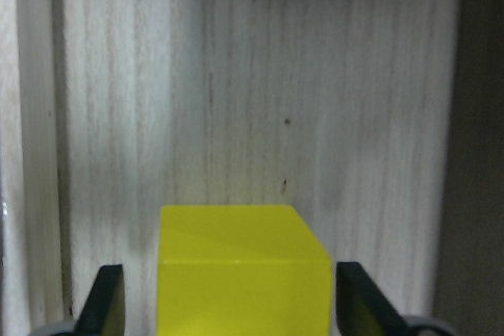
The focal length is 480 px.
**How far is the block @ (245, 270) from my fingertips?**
3.1 cm

